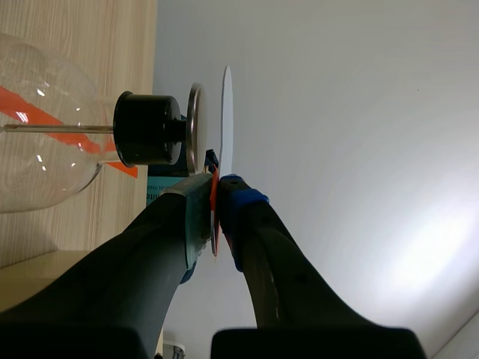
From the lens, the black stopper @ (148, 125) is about 14 cm away.
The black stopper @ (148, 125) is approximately 3 cm in width.
